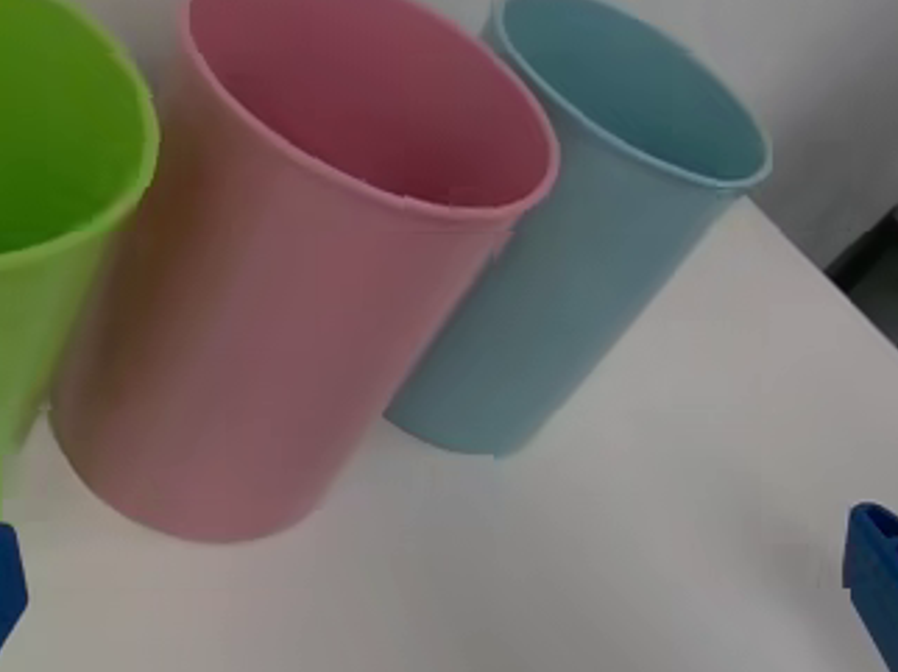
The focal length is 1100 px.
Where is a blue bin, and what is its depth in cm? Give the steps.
Position in the image: (506, 372)
Endpoints: (545, 421), (646, 24)
Apparent span = sqrt((646 - 545)^2 + (421 - 24)^2) = 410 px
True span: about 23.0 cm
Depth = focal length * true span / apparent span = 1100 * 23.0 / 410 = 61.7 cm
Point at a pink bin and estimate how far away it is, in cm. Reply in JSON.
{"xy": [322, 185], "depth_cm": 37.3}
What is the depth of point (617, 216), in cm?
50.7
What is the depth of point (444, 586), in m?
0.542
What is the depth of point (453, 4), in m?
0.667
